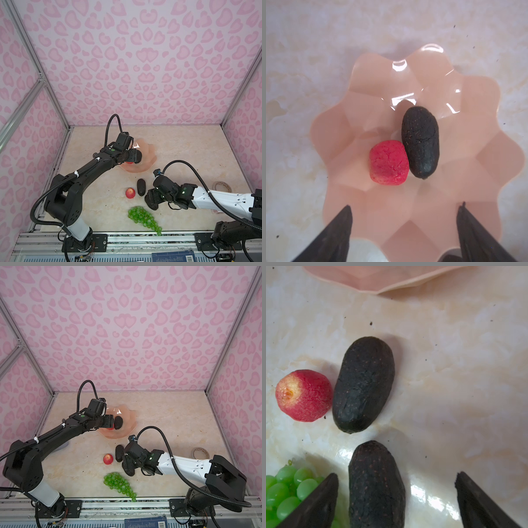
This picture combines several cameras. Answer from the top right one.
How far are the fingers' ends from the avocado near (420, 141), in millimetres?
I estimate 99mm.
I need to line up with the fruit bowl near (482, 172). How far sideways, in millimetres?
Looks like 112mm right.
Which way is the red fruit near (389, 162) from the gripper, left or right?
Left, that's it.
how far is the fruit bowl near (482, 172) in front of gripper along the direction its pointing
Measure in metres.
Approximately 0.095m.
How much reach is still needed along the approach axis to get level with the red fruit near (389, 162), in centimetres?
Around 7.3cm to go.
